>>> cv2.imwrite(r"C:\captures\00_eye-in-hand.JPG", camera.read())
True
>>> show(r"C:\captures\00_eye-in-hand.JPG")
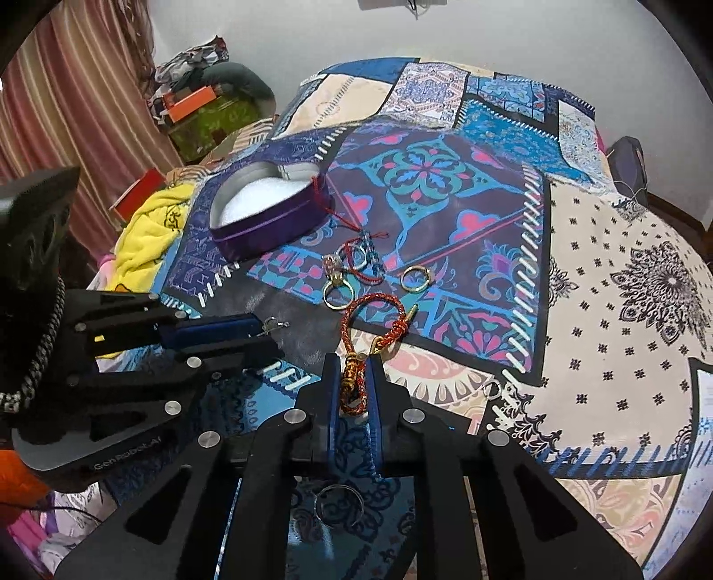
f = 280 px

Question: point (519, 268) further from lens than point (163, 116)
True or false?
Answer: false

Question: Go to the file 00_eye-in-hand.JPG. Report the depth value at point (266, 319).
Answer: 16.4 centimetres

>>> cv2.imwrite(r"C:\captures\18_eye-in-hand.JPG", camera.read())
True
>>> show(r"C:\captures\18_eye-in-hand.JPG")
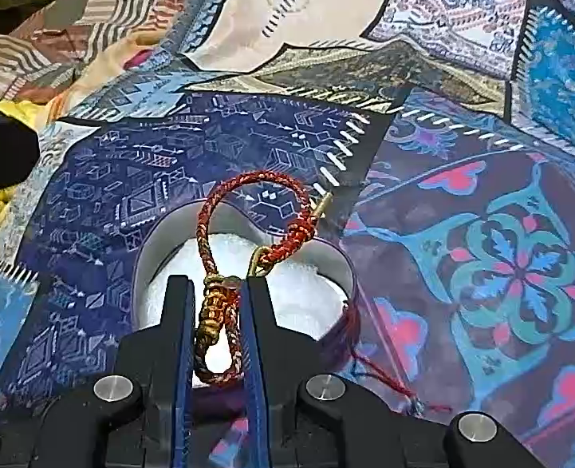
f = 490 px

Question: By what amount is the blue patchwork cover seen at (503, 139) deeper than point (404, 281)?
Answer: 4.7 centimetres

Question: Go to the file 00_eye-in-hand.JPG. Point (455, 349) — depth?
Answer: 13.7 centimetres

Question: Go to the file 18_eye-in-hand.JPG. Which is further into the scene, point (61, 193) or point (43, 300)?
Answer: point (61, 193)

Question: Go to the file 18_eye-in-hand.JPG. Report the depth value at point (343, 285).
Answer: 21.0 centimetres

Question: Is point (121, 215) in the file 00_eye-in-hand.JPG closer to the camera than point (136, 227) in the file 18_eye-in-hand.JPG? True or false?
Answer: false

